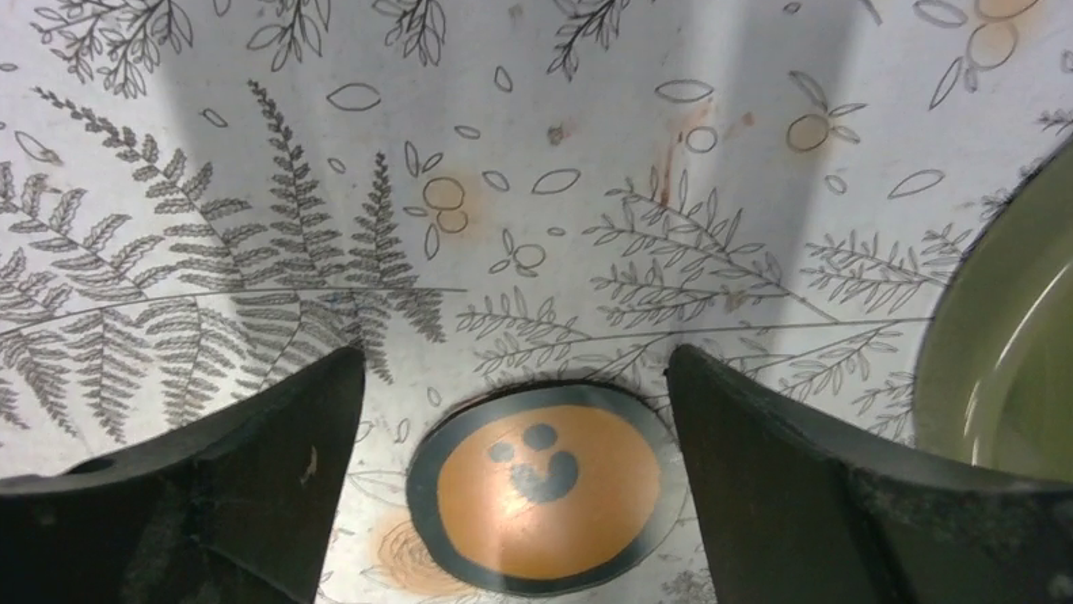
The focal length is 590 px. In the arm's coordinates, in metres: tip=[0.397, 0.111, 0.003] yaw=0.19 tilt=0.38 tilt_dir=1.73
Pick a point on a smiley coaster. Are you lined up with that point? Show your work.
Smiley coaster: at (547, 487)
Spot straight below the gripper: (515, 354)
Error right in the picture ≈ 0.009 m
Error up in the picture ≈ -0.050 m
Picture right, in the arm's axes = (cos(yaw), sin(yaw)) = (cos(0.19), sin(0.19)) = (0.982, 0.189)
Picture up, in the arm's axes = (-sin(yaw), cos(yaw)) = (-0.189, 0.982)
Move = error right × picture right + error up × picture up = 0.009 × (0.982, 0.189) + (-0.050) × (-0.189, 0.982) = (0.018, -0.047) m
Goal = tip + move = (0.397, 0.111) + (0.018, -0.047) = (0.415, 0.064) m
Length of the move = √(0.018² + (-0.047)²) = 0.050 m
Lined up (within 0.02 m)? 0.050 ≥ 0.02, so no
